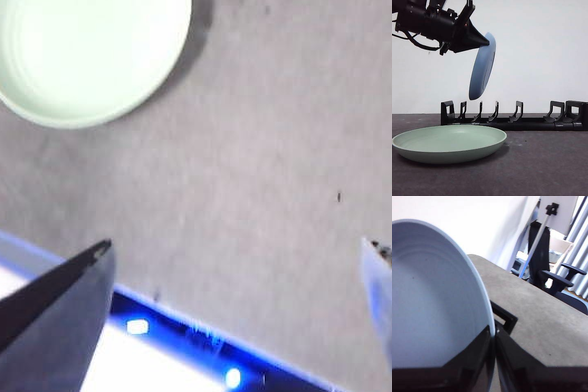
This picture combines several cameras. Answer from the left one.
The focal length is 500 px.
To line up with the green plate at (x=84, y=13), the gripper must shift left.
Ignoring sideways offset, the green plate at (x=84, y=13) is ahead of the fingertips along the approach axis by 35.9cm.
